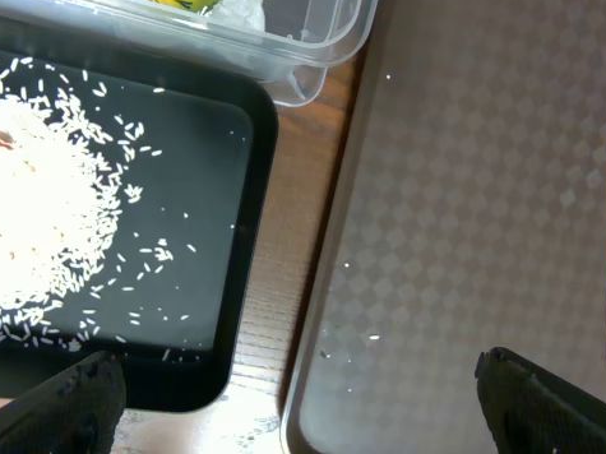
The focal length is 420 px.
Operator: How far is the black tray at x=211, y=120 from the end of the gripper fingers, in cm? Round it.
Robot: 19
